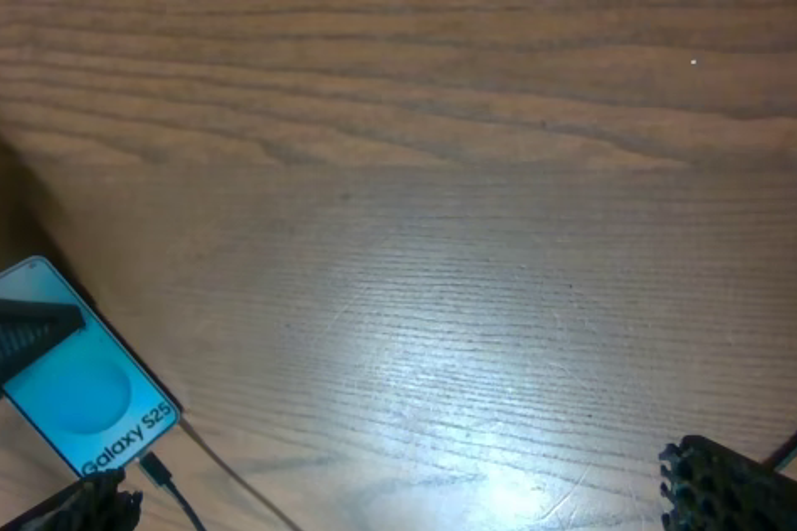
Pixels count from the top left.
The remaining forward travel before the fingers are even with the small rectangular smartphone at pixel (88, 394) is 215 mm.
The small rectangular smartphone at pixel (88, 394) lies to the gripper's left.
